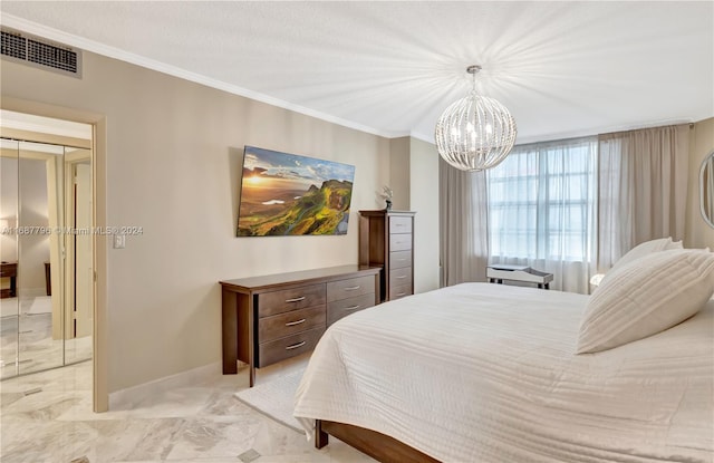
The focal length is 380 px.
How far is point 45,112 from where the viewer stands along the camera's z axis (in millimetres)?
2381

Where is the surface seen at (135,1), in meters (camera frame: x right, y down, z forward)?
(-1.21, -1.25, 2.05)

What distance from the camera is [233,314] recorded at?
3.24m

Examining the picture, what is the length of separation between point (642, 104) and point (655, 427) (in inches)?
150

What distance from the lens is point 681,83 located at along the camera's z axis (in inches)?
127

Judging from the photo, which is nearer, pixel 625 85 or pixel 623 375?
pixel 623 375

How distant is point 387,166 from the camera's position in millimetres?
5070

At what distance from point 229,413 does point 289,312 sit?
35.5 inches

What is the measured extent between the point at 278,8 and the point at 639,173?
4544 millimetres

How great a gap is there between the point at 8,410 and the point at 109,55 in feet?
8.33

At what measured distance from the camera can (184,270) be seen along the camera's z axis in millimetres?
3041

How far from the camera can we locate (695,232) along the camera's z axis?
13.9 feet

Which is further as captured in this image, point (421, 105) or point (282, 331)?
point (421, 105)

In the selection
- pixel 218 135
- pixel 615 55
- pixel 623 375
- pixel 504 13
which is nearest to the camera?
pixel 623 375

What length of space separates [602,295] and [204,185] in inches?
113

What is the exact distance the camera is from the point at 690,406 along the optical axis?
1.10m

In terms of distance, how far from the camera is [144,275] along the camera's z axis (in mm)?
2818

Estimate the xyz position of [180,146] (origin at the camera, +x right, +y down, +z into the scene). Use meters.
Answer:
(-1.41, -0.68, 3.01)

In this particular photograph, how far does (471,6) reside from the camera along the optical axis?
2070 millimetres

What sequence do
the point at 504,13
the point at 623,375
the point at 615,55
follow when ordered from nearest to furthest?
the point at 623,375, the point at 504,13, the point at 615,55

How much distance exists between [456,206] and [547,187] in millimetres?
1294

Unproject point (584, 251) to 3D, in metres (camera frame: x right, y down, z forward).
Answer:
(2.97, 0.26, 4.93)
